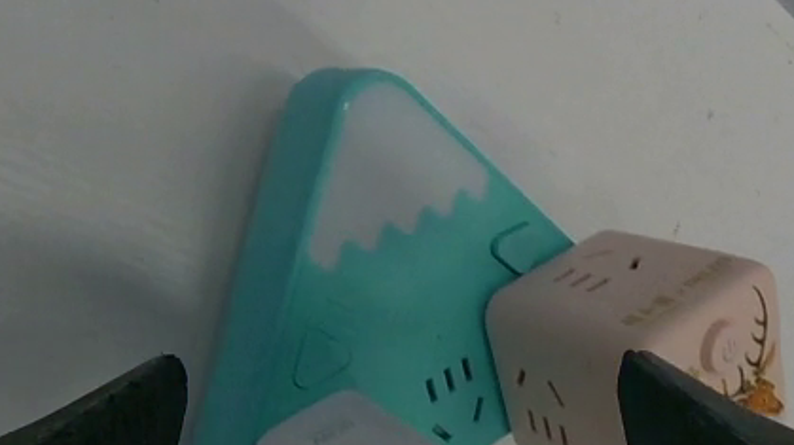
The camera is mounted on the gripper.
Prompt: If I draw an arrow from the gripper to the beige cube plug, does it point left or right?
Response: right

Prompt: Of the gripper's right or left sides in the wrist camera view, which one lacks the beige cube plug?
Response: left

